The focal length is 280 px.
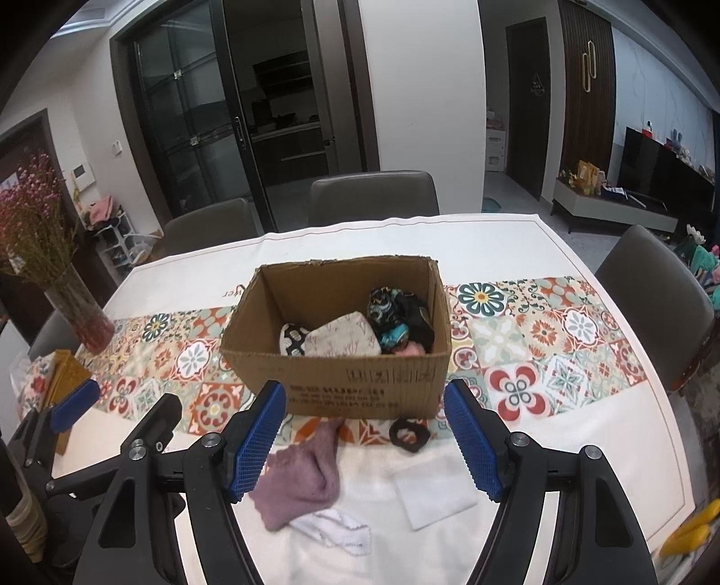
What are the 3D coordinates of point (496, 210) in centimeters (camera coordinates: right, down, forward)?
(93.0, -70.2, 170.4)

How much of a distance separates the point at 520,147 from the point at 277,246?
326.4 cm

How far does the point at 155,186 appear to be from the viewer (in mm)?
1379

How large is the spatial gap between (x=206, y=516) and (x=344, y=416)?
31.4cm

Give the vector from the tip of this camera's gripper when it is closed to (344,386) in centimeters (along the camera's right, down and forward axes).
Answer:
(-2.2, 4.1, 14.8)

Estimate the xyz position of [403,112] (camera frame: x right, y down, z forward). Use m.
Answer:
(0.198, -0.996, 1.133)

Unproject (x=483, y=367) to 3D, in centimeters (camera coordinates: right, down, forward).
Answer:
(17.8, 8.6, 38.1)

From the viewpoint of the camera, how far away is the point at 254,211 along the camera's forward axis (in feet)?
5.47

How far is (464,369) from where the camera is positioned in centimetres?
38.3

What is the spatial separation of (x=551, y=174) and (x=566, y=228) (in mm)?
578

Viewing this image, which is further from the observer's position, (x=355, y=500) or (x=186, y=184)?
(x=186, y=184)

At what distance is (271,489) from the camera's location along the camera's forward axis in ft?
0.91

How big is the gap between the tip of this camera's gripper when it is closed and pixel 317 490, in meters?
0.22

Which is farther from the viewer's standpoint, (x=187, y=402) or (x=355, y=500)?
(x=187, y=402)

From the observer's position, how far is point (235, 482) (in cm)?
6.2

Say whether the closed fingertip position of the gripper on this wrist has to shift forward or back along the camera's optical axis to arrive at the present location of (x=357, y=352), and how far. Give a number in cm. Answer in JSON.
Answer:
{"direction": "forward", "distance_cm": 21.3}

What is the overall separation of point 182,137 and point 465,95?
1688 millimetres

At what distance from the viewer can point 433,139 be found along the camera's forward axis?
1227mm

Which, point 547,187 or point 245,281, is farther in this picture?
point 547,187

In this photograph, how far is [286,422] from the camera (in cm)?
35.6

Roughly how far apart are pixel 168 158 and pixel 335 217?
5.091ft

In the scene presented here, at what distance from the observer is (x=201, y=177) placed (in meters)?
1.46

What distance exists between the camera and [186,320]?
1.780 feet

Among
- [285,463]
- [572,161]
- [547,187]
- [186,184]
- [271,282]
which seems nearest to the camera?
[285,463]

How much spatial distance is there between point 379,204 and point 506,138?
328.0cm

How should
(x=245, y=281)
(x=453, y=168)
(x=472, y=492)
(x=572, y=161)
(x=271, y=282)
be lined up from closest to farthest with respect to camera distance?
(x=472, y=492) → (x=271, y=282) → (x=245, y=281) → (x=453, y=168) → (x=572, y=161)

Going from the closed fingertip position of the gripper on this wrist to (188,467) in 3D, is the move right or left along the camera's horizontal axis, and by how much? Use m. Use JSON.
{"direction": "left", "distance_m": 0.052}
